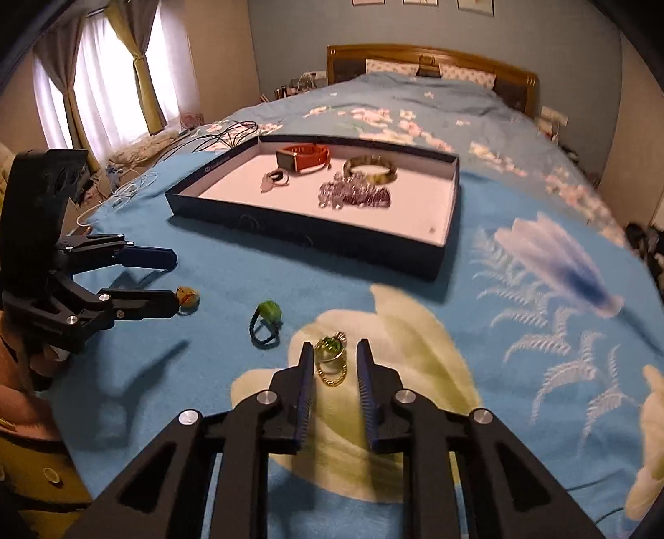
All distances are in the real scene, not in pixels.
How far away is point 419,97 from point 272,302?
1.47 metres

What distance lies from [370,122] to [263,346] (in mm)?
646

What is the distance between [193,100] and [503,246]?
9.144 ft

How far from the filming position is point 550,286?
0.15 m

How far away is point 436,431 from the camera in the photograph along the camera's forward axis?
0.188ft

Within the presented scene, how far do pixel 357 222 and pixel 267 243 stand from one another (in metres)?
0.08

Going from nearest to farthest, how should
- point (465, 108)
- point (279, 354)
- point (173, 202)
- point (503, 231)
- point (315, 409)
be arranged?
point (315, 409), point (279, 354), point (503, 231), point (173, 202), point (465, 108)

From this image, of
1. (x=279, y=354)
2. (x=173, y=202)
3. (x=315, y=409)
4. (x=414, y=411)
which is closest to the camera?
(x=414, y=411)

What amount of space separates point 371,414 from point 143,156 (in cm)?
238.7

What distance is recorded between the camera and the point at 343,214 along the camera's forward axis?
229mm

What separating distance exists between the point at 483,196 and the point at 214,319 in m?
0.29

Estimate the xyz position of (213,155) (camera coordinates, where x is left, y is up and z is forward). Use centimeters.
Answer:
(21.6, 21.3, 40.3)

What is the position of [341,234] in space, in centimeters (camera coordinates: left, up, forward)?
(-0.6, 2.4, 17.5)

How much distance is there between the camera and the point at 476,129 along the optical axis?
0.80 metres

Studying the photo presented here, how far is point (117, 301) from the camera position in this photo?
4.34 inches

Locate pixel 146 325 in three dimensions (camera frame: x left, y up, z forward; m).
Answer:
(0.144, -0.040, 0.158)

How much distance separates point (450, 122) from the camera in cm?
81.4

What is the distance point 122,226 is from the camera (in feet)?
0.90

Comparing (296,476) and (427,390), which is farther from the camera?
(427,390)

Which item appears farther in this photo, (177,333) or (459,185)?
(459,185)

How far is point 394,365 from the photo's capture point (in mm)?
128

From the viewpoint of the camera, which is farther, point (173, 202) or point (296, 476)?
point (173, 202)

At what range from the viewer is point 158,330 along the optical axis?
154mm
